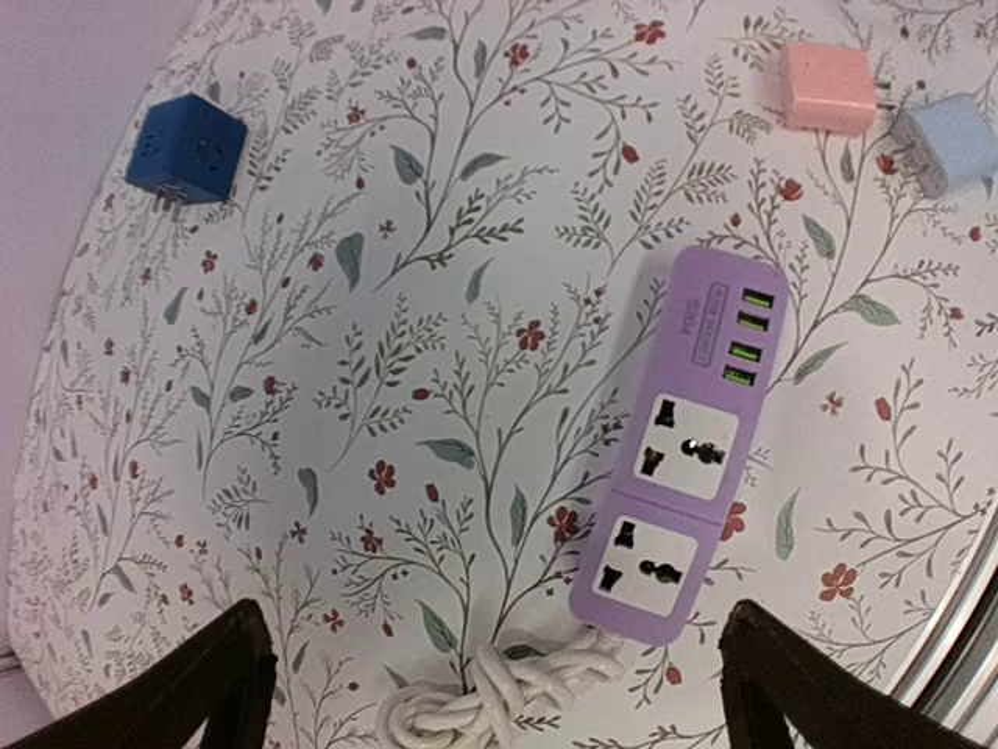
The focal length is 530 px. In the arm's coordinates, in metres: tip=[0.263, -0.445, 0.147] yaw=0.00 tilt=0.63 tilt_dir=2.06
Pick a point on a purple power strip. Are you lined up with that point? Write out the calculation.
Purple power strip: pixel (697, 404)
Going straight down, the gripper lands at: (589, 532)
Gap right in the image ≈ 0.042 m
Gap up in the image ≈ 0.050 m
Image right, in the arm's axes = (cos(yaw), sin(yaw)) = (cos(0.00), sin(0.00)) = (1.000, 0.000)
Image up, in the arm's axes = (-sin(yaw), cos(yaw)) = (0.000, 1.000)
Move = gap right × image right + gap up × image up = 0.042 × (1.000, 0.000) + 0.050 × (0.000, 1.000) = (0.042, 0.050) m
Goal = tip + move = (0.263, -0.445) + (0.042, 0.050) = (0.305, -0.395) m
Distance to move = √(0.042² + 0.050²) = 0.065 m
Lined up (within 0.02 m)? 0.065 ≥ 0.02, so no
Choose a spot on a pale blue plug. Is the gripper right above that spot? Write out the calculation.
Pale blue plug: pixel (937, 149)
Going straight down, the gripper lands at: (589, 532)
Gap right in the image ≈ 0.167 m
Gap up in the image ≈ 0.158 m
Image right, in the arm's axes = (cos(yaw), sin(yaw)) = (cos(0.00), sin(0.00)) = (1.000, 0.000)
Image up, in the arm's axes = (-sin(yaw), cos(yaw)) = (0.000, 1.000)
Move = gap right × image right + gap up × image up = 0.167 × (1.000, 0.000) + 0.158 × (0.000, 1.000) = (0.167, 0.158) m
Goal = tip + move = (0.263, -0.445) + (0.167, 0.158) = (0.430, -0.287) m
Distance to move = √(0.167² + 0.158²) = 0.230 m
Lined up (within 0.02 m)? 0.230 ≥ 0.02, so no
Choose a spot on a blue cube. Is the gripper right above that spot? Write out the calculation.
Blue cube: pixel (184, 159)
Going straight down, the gripper lands at: (589, 532)
Gap right in the image ≈ -0.246 m
Gap up in the image ≈ 0.206 m
Image right, in the arm's axes = (cos(yaw), sin(yaw)) = (cos(0.00), sin(0.00)) = (1.000, 0.000)
Image up, in the arm's axes = (-sin(yaw), cos(yaw)) = (0.000, 1.000)
Move = gap right × image right + gap up × image up = -0.246 × (1.000, 0.000) + 0.206 × (0.000, 1.000) = (-0.246, 0.206) m
Goal = tip + move = (0.263, -0.445) + (-0.246, 0.206) = (0.017, -0.239) m
Distance to move = √((-0.246)² + 0.206²) = 0.321 m
Lined up (within 0.02 m)? 0.321 ≥ 0.02, so no
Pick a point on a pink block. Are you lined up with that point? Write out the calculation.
Pink block: pixel (830, 92)
Going straight down, the gripper lands at: (589, 532)
Gap right in the image ≈ 0.118 m
Gap up in the image ≈ 0.186 m
Image right, in the arm's axes = (cos(yaw), sin(yaw)) = (cos(0.00), sin(0.00)) = (1.000, 0.000)
Image up, in the arm's axes = (-sin(yaw), cos(yaw)) = (0.000, 1.000)
Move = gap right × image right + gap up × image up = 0.118 × (1.000, 0.000) + 0.186 × (0.000, 1.000) = (0.118, 0.186) m
Goal = tip + move = (0.263, -0.445) + (0.118, 0.186) = (0.381, -0.259) m
Distance to move = √(0.118² + 0.186²) = 0.220 m
Lined up (within 0.02 m)? 0.220 ≥ 0.02, so no
